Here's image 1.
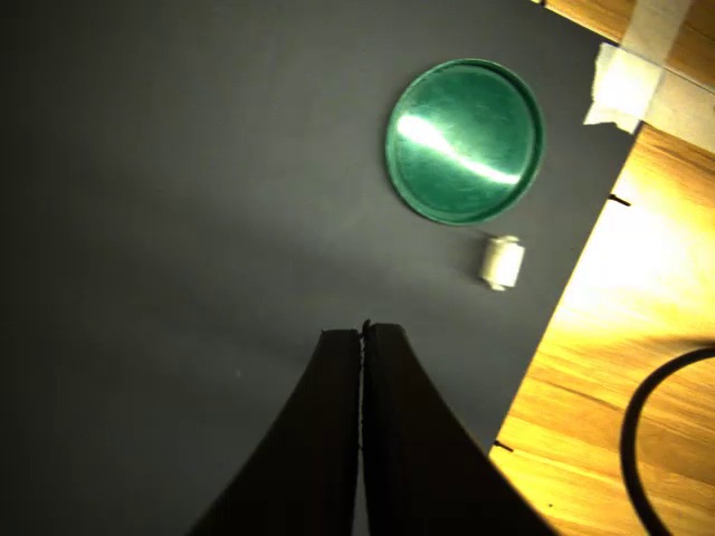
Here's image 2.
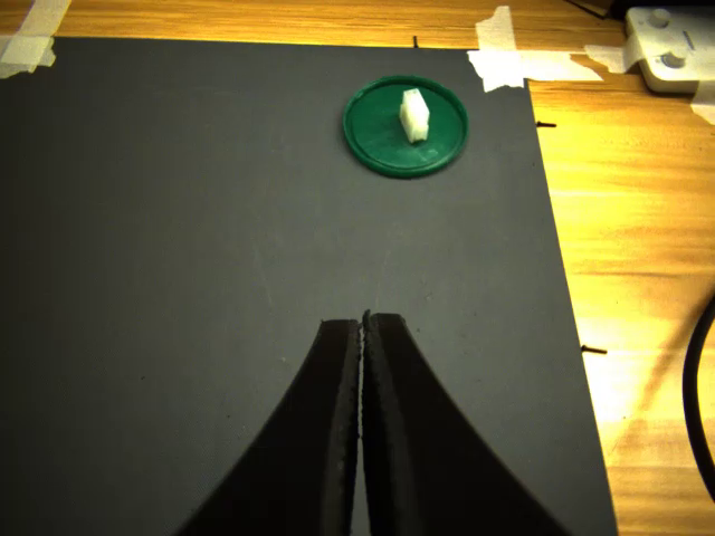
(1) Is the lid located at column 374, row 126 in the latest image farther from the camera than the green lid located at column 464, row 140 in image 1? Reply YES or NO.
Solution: YES.
